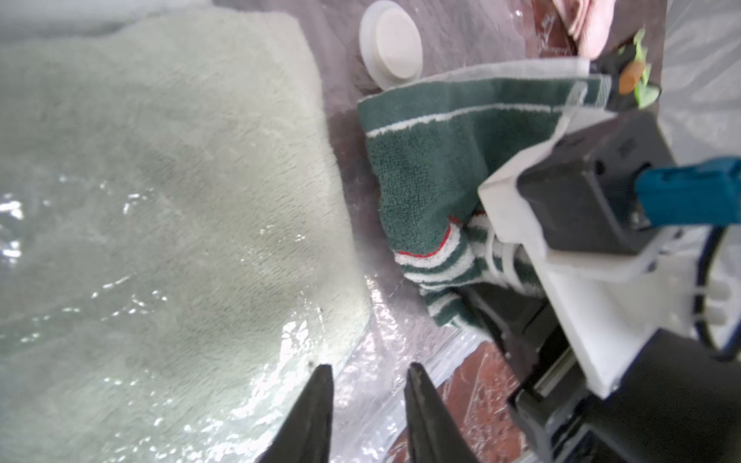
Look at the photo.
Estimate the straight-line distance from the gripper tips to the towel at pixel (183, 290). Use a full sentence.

The towel at pixel (183, 290) is located 7.8 cm from the end effector's fingertips.

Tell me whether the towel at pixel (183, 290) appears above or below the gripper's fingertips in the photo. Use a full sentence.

In the photo, the towel at pixel (183, 290) is above the gripper's fingertips.

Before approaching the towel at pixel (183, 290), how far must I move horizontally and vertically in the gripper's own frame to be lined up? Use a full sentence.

It's 7.2 cm left and 2.3 cm up in the gripper's frame.

